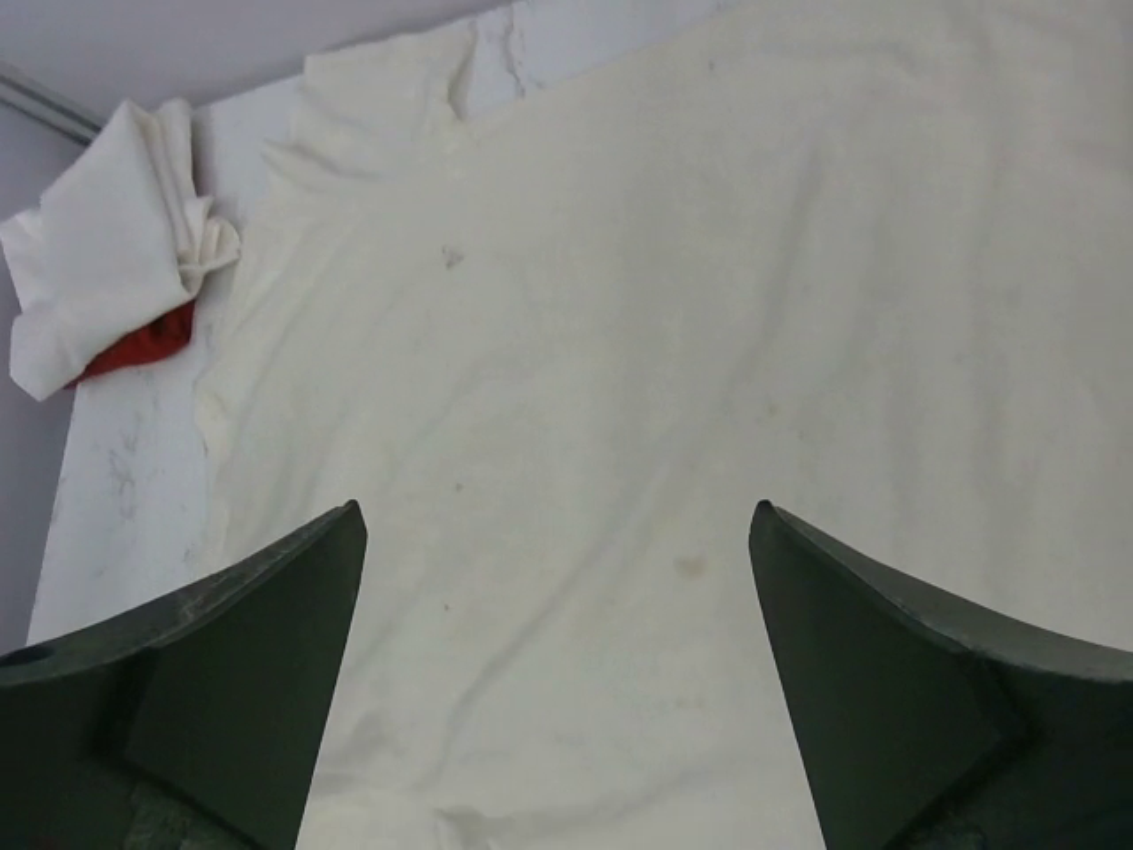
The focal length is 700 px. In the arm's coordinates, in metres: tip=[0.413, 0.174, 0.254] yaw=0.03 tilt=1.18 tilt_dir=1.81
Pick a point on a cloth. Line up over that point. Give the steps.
Cloth: pixel (801, 257)
Spot straight below the gripper: (773, 573)
Offset right in the picture ≈ 0.031 m
Offset up in the picture ≈ 0.164 m
Picture right, in the arm's axes = (cos(yaw), sin(yaw)) = (cos(0.03), sin(0.03)) = (1.000, 0.030)
Picture up, in the arm's axes = (-sin(yaw), cos(yaw)) = (-0.030, 1.000)
Move = offset right × picture right + offset up × picture up = 0.031 × (1.000, 0.030) + 0.164 × (-0.030, 1.000) = (0.026, 0.165) m
New position = tip + move = (0.413, 0.174) + (0.026, 0.165) = (0.439, 0.339) m
Length of the move = √(0.026² + 0.165²) = 0.167 m
Already lined up (within 0.02 m)? 0.167 ≥ 0.02, so no
